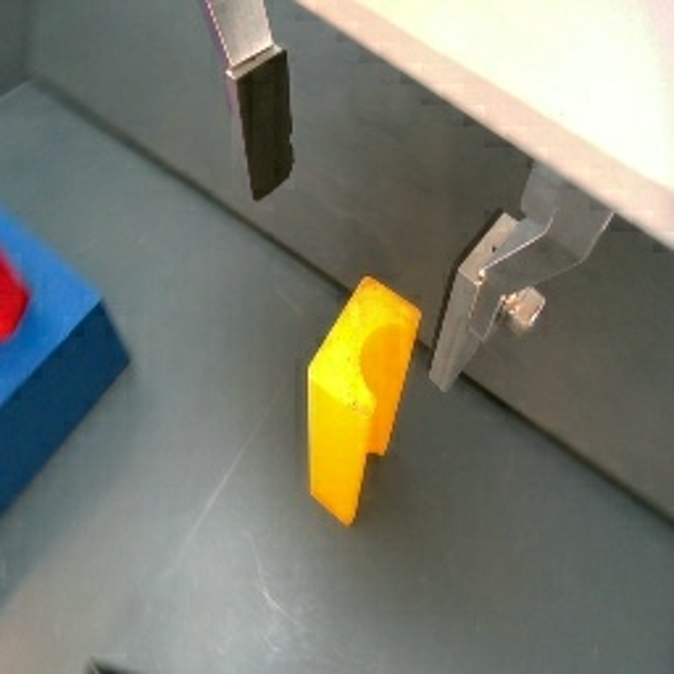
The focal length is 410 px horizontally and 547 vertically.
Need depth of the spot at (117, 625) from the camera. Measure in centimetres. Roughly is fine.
21 centimetres

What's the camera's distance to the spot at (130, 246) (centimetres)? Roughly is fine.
33 centimetres

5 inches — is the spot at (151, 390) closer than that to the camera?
No

